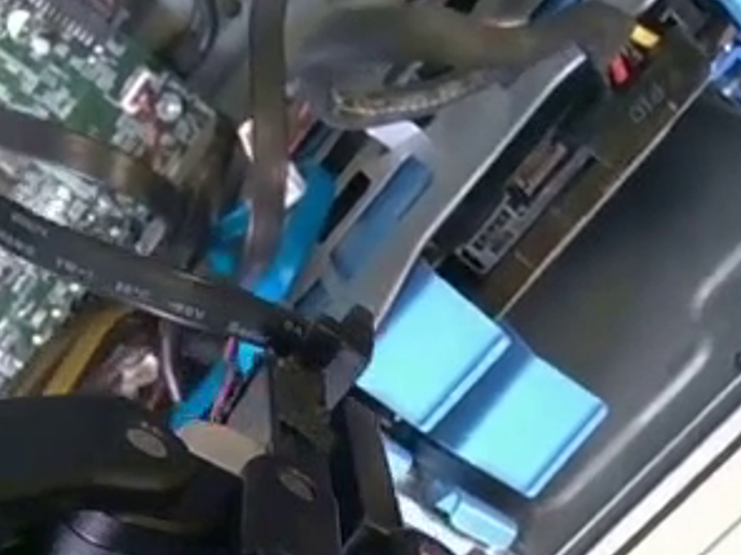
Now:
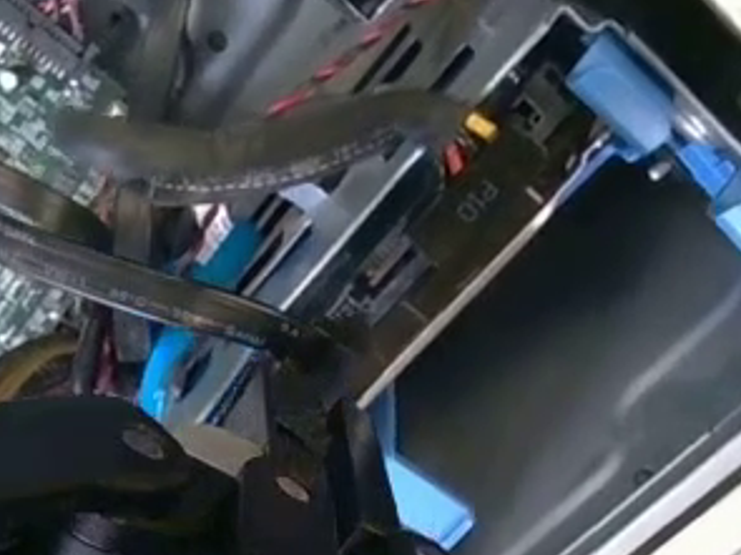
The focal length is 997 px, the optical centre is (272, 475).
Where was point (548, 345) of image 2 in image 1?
[595, 266]
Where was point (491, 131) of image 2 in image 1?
[654, 41]
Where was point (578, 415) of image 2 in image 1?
[651, 319]
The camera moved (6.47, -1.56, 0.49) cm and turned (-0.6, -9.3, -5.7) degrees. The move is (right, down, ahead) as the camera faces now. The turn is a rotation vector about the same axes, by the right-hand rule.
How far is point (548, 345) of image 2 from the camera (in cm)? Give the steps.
Match in image 1: (595, 266)
Lens distortion: small
Without the rotation = (595, 266) rotated by (0.6, 9.3, 5.7) degrees = (808, 284)
Shift in x = 808 - 548 = 260 px
Pixels from centre = 808 - 272 = 536 px
Depth = (focal length * move right - pixels from centre * move ahead) / shift = (997 * 6.47 - 536 * 0.49) / 260 = (6450.59 - 262.64) / 260 = 6187.95 / 260 = 23.8 cm
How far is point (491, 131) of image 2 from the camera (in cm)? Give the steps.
Match in image 1: (654, 41)
Lens distortion: small
Without the rotation = (654, 41) rotated by (0.6, 9.3, 5.7) degrees = (903, 43)
Shift in x = 903 - 491 = 412 px
Pixels from centre = 903 - 272 = 631 px
Depth = (focal length * move right - pixels from centre * move ahead) / shift = (997 * 6.47 - 631 * 0.49) / 412 = (6450.59 - 309.19) / 412 = 6141.4 / 412 = 14.9 cm
